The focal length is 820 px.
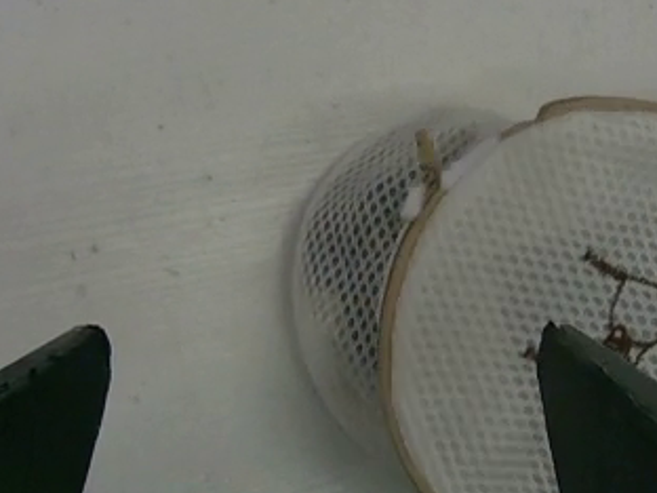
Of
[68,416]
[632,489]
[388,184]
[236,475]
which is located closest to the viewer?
[632,489]

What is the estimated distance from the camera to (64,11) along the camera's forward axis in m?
0.326

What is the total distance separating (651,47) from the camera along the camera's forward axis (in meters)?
0.417

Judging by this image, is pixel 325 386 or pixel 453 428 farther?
pixel 325 386

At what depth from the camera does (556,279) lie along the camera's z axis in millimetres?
265

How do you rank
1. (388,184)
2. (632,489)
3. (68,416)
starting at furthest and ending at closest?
(388,184), (68,416), (632,489)

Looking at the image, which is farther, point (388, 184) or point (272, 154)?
point (272, 154)

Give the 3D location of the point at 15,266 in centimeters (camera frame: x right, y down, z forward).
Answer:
(-11.5, 0.7, 30.9)

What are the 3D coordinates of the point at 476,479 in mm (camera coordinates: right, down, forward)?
(49, 75, 268)

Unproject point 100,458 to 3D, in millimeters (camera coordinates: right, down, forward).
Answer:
(-83, 77, 310)

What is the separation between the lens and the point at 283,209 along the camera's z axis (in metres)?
0.344

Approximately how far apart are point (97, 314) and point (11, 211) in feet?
0.163

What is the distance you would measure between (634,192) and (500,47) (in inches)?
5.77

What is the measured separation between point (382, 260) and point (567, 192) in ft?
0.217

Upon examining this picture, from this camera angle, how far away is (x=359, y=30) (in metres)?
0.365

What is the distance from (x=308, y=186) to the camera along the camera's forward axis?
348 mm

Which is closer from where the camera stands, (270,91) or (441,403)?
(441,403)

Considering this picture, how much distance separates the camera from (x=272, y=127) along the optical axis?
0.347 metres

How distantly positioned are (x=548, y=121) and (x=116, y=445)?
7.67 inches

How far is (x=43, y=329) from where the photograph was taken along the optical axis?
1.015ft

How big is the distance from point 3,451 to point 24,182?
0.737ft

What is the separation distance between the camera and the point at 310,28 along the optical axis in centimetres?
35.8
